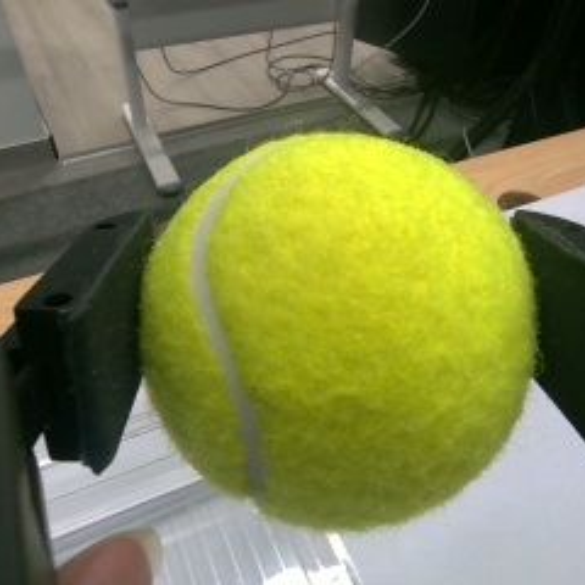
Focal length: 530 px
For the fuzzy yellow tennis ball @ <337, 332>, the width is 6.8 centimeters.
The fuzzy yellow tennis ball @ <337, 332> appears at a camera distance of 7.7 centimeters.
